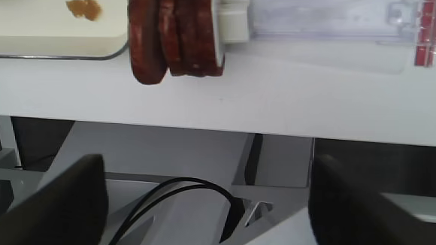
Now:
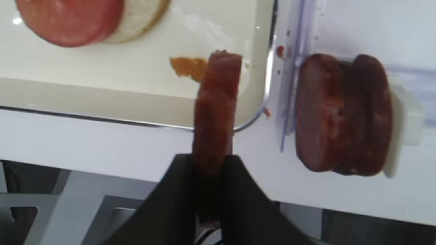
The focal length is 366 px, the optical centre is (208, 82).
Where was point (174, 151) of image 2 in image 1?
[89, 89]
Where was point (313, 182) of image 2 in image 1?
[208, 104]
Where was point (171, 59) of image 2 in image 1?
[67, 2]
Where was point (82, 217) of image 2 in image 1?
hidden
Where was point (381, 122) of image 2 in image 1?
[203, 17]
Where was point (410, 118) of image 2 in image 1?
[234, 15]
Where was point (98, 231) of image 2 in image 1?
hidden
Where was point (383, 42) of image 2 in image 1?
out of view
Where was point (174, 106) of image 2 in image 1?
[76, 44]
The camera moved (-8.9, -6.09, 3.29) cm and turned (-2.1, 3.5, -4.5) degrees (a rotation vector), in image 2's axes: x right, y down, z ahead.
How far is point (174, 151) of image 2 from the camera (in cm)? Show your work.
In image 1: (89, 89)
Lens distortion: small
Without the rotation = (89, 89) rotated by (2.1, -3.5, 4.5) degrees = (64, 65)
Parallax in x = 64 - 174 = -110 px
Pixels from centre = 64 - 208 = -144 px
Depth = (focal length * move right - pixels from centre * move ahead) / parallax = (366 * (-8.9) - (-144) * 3.29) / (-110) = (-3257.4 - (-473.76)) / (-110) = -2783.64 / (-110) = 25.3 cm
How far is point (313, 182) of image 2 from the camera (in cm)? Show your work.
In image 1: (208, 104)
Lens distortion: small
Without the rotation = (208, 104) rotated by (2.1, -3.5, 4.5) degrees = (184, 90)
Parallax in x = 184 - 313 = -129 px
Pixels from centre = 184 - 208 = -24 px
Depth = (focal length * move right - pixels from centre * move ahead) / parallax = (366 * (-8.9) - (-24) * 3.29) / (-129) = (-3257.4 - (-78.96)) / (-129) = -3178.44 / (-129) = 24.6 cm
